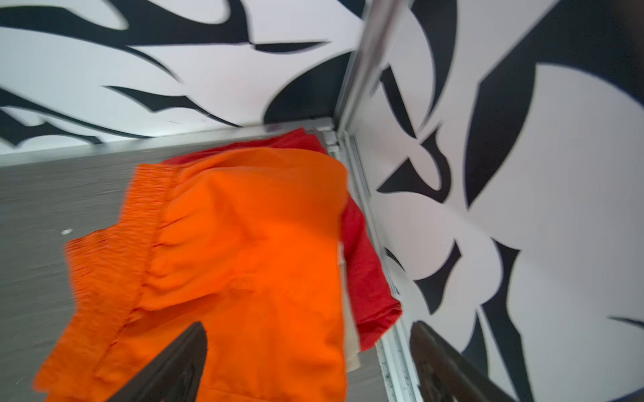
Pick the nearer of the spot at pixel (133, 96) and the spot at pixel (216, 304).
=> The spot at pixel (216, 304)
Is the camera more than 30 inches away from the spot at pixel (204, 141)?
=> No
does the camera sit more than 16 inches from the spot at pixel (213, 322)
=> No
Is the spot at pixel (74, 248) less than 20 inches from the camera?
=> Yes
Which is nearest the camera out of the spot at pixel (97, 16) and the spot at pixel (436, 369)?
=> The spot at pixel (436, 369)
